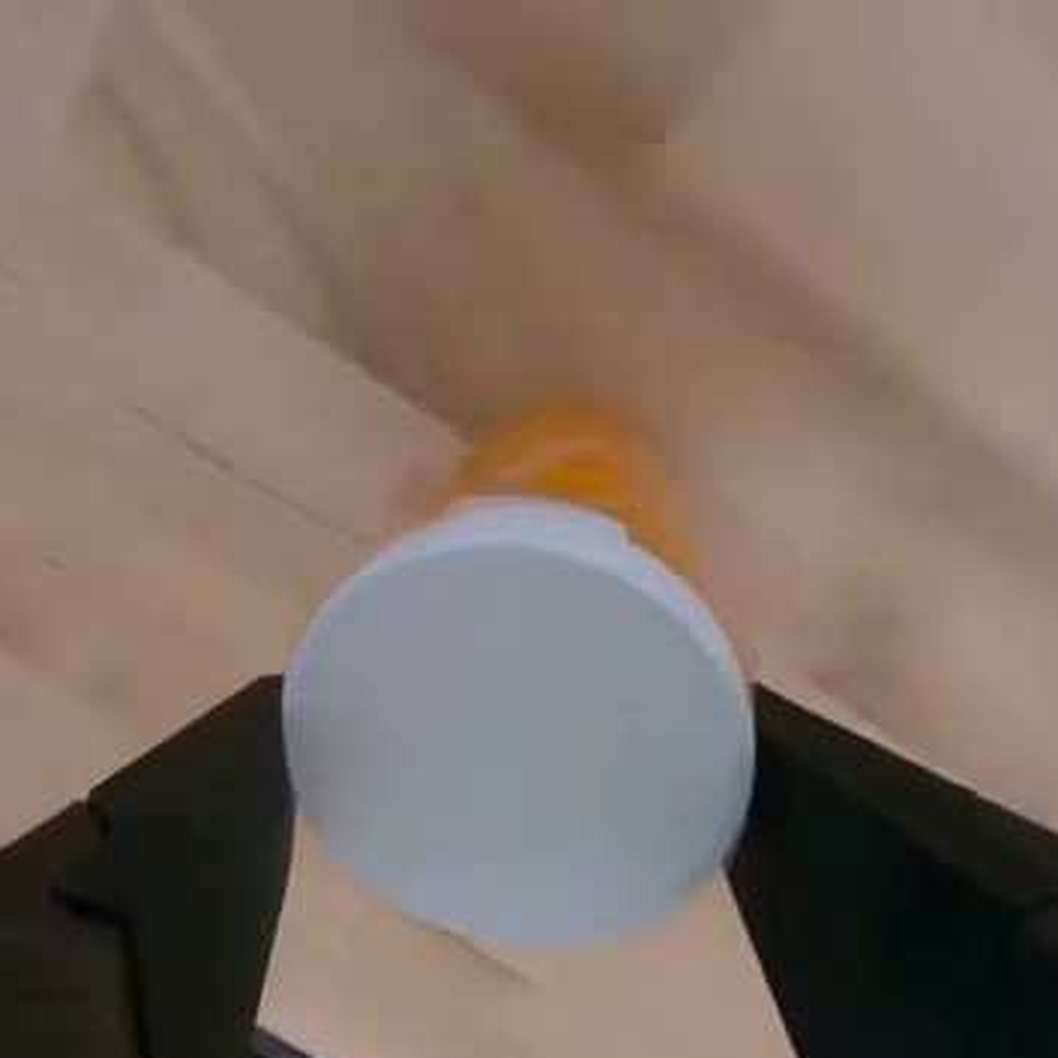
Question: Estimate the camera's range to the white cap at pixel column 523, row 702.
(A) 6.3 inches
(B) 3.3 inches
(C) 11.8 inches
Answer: (B)

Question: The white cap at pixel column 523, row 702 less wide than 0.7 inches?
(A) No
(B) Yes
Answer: (A)

